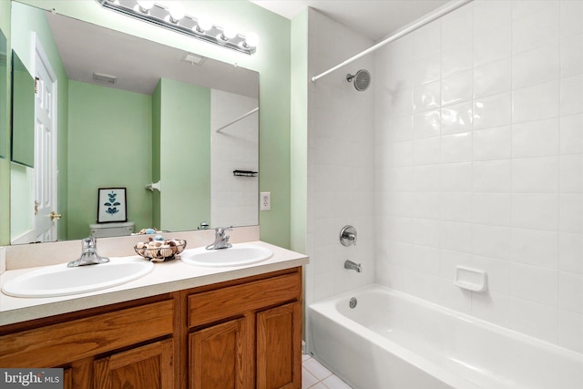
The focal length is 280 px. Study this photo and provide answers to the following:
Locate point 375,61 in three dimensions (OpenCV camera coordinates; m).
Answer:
(0.70, -1.11, 2.37)

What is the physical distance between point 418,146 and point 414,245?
73cm

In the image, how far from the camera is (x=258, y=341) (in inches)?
53.2

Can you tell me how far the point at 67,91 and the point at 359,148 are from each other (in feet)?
6.08

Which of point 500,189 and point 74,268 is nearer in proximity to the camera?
point 74,268

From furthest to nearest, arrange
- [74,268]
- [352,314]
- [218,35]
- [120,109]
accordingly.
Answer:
[352,314]
[218,35]
[120,109]
[74,268]

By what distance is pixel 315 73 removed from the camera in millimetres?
2002

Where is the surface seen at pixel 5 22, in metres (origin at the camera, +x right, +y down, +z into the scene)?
(-1.20, -0.72, 1.20)

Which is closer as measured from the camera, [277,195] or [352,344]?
[352,344]

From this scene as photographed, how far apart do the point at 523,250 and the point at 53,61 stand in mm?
2617

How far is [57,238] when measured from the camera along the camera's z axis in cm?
134

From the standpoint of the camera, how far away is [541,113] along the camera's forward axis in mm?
1513

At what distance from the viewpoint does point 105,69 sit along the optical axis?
1.46 metres

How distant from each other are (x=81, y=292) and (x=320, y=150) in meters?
1.54

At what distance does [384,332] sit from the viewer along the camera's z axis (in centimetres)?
211

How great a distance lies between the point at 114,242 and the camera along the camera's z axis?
57.5 inches

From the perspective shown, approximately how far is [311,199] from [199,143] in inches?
32.1

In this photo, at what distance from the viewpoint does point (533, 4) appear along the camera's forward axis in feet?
5.04

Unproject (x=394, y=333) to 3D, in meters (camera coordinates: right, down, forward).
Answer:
(0.76, 1.02, 2.09)

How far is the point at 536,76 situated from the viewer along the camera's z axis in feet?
5.03

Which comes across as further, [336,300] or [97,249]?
[336,300]

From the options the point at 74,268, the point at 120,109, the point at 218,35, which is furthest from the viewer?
the point at 218,35

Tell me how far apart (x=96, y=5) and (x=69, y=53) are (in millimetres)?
284
